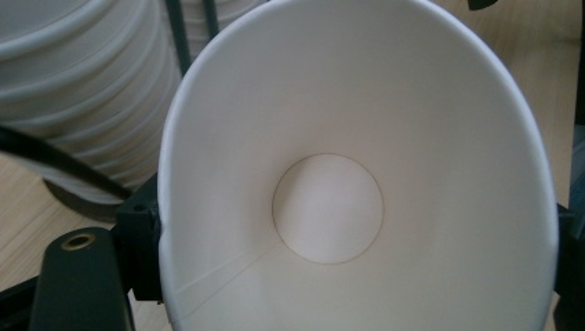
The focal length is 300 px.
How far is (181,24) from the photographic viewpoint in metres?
0.14

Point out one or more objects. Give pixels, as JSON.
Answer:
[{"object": "cup", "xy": [330, 206]}]

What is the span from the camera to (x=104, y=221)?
183mm

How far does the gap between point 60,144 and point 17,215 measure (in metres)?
0.11

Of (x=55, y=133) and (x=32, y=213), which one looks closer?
(x=55, y=133)

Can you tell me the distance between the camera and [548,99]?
28.8 centimetres

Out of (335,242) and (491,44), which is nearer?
(335,242)

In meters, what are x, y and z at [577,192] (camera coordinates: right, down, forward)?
(0.254, 0.024, 0.263)

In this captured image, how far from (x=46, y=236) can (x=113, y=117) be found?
11.6cm

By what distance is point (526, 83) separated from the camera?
293 mm

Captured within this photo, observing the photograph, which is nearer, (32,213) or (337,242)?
(337,242)

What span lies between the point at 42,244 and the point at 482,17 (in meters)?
0.44

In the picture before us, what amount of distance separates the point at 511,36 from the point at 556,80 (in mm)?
65

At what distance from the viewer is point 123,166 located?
0.14m

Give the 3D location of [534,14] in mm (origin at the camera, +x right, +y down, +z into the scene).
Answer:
(280, -173, 341)

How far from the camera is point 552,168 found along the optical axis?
0.836 feet

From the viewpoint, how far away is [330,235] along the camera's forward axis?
156 mm

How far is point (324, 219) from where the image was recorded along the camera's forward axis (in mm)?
158
